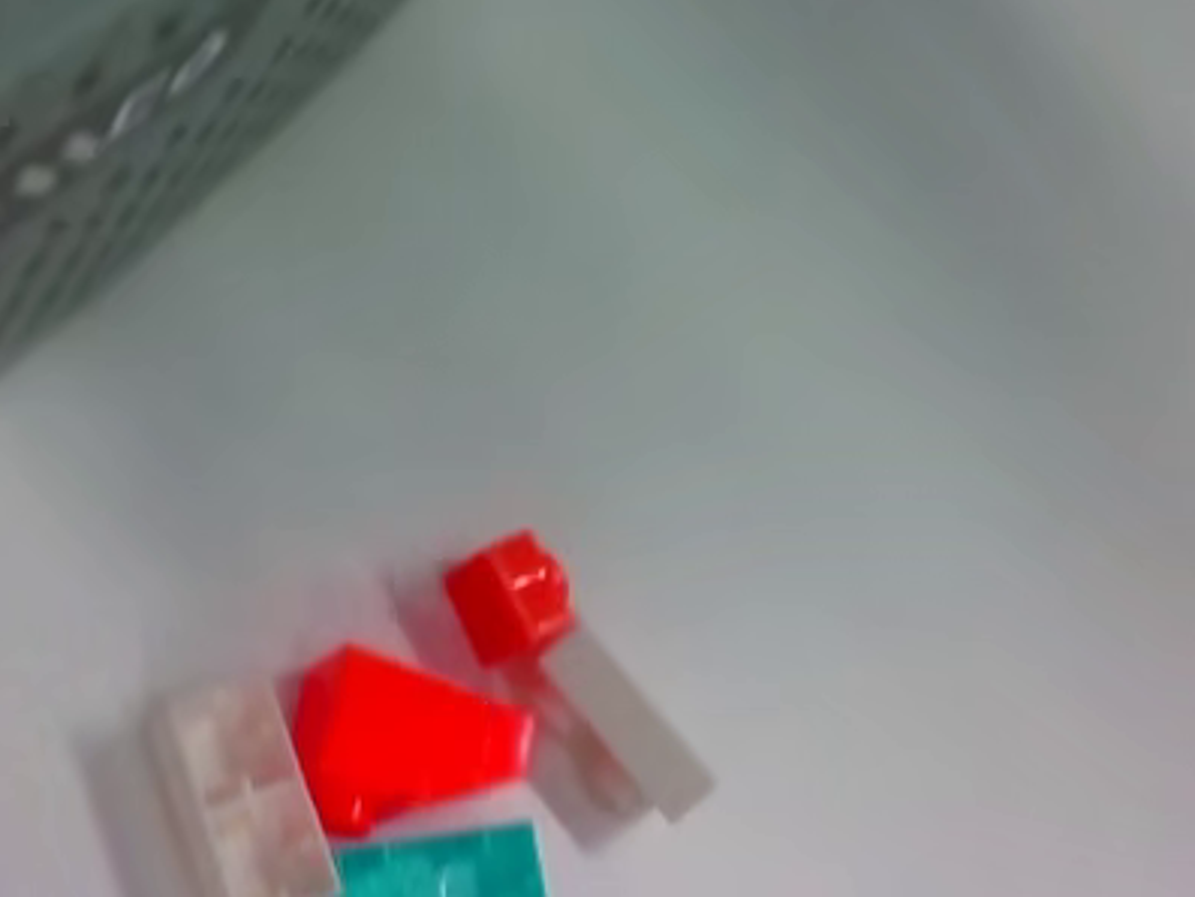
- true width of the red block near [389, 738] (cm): 2.8
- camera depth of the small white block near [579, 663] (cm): 27.7
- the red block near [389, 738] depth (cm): 26.1
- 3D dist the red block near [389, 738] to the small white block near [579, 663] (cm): 3.4
